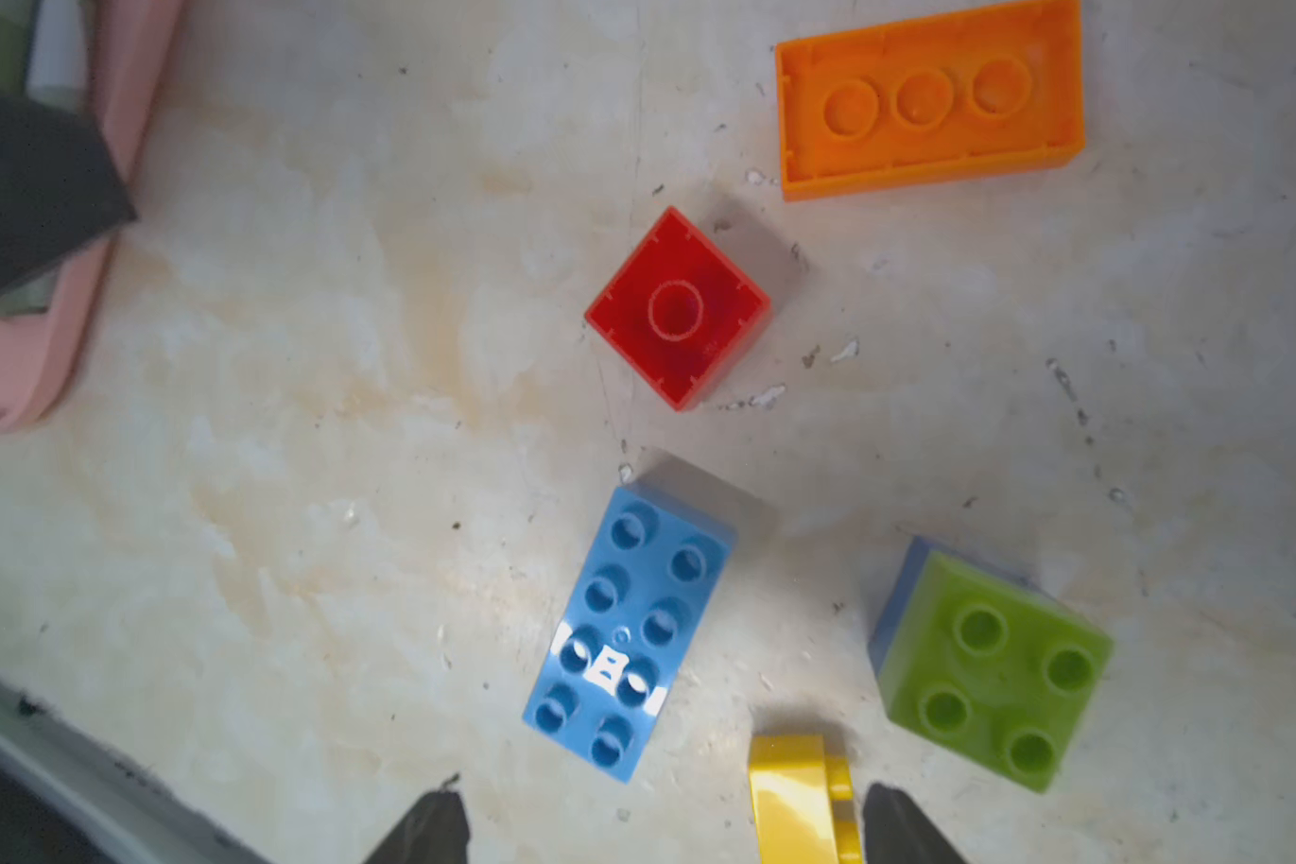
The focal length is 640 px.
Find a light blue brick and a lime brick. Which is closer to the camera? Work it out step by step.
Light blue brick: at (663, 546), depth ~ 15.4 cm
Lime brick: at (991, 665), depth ~ 12.2 cm
Compare the depths: 12.2 < 15.4
Answer: lime brick
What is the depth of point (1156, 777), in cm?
14.9
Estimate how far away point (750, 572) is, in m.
0.169
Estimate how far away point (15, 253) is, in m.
0.090
